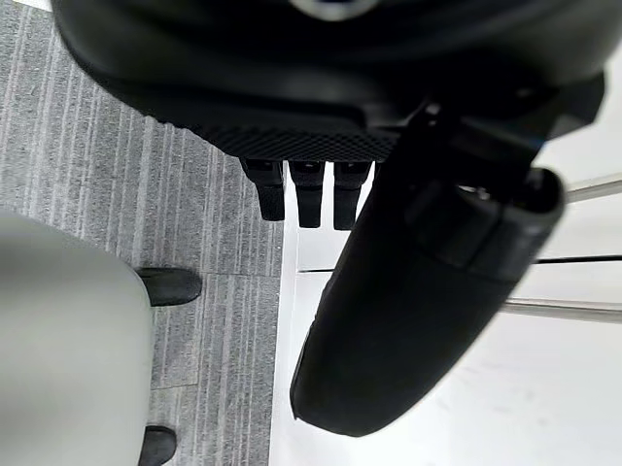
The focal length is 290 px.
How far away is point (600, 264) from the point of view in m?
0.156

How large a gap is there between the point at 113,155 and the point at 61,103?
0.361ft

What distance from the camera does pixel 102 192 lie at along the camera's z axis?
1.619 ft

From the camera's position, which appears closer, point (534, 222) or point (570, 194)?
point (534, 222)

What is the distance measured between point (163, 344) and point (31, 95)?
1.513 feet

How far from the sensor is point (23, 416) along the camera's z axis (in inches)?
5.76

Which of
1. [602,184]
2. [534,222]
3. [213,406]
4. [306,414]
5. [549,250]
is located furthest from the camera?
[213,406]

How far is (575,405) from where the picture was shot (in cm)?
16.0

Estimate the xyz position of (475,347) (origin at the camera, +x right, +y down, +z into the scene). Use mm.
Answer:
(112, 75, 217)

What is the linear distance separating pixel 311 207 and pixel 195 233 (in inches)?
17.95

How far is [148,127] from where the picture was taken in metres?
0.530

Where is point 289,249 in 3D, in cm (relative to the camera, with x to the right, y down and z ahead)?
(-7.5, 0.4, 59.6)

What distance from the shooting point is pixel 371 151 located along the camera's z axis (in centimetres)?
7.4

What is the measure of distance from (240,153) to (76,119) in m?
0.590

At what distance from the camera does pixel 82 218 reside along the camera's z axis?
479mm

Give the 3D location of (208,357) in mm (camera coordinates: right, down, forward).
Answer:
(-220, 209, 545)

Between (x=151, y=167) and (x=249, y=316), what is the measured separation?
13.13 inches

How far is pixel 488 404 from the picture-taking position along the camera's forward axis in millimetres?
205

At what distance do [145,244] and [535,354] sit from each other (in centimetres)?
56.6

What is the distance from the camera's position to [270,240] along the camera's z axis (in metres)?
0.617

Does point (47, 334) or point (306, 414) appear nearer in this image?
point (306, 414)

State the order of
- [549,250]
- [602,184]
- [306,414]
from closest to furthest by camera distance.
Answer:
1. [306,414]
2. [602,184]
3. [549,250]

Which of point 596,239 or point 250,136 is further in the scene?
point 596,239
